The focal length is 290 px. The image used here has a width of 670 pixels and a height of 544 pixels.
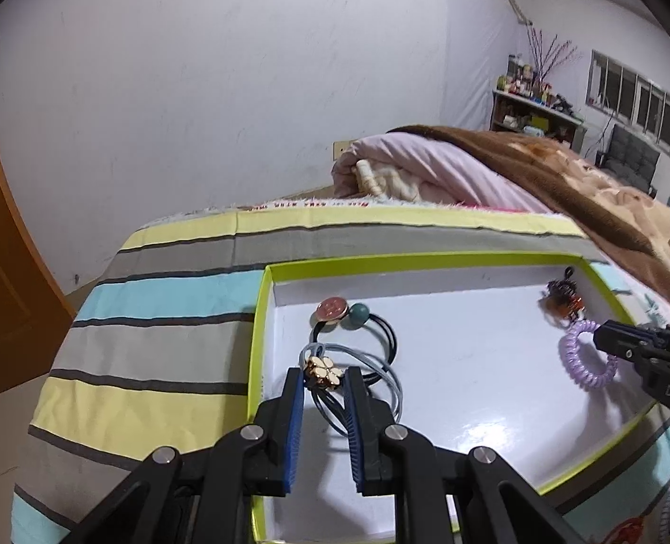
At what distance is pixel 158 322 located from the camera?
176 millimetres

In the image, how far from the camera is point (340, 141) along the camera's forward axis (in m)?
1.254

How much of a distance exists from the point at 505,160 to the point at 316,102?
0.866 metres

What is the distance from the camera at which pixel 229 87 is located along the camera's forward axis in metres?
0.849

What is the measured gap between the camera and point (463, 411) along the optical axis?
0.131 metres

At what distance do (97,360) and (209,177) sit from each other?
1008 millimetres

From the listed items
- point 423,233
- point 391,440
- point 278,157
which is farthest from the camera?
point 278,157

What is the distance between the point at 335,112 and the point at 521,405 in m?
1.292

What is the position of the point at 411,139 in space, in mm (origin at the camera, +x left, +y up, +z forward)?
(-155, 268, 530)

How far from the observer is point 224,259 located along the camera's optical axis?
0.231 metres

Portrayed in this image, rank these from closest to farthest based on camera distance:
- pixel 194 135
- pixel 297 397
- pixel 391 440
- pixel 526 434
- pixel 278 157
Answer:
pixel 391 440 < pixel 297 397 < pixel 526 434 < pixel 194 135 < pixel 278 157

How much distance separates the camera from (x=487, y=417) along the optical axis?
12.7 cm

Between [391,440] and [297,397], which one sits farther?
[297,397]

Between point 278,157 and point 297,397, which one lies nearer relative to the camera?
point 297,397

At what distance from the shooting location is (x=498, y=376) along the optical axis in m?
0.147

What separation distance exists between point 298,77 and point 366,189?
76.2cm

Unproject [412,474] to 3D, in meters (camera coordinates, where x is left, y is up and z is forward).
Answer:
(-0.020, -0.048, 0.056)

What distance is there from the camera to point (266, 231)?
262 mm

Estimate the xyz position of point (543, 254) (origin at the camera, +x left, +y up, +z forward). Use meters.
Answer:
(-0.173, 0.019, 0.196)

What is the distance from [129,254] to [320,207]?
205 millimetres

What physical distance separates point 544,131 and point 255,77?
2.078 metres

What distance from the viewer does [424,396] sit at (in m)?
0.140
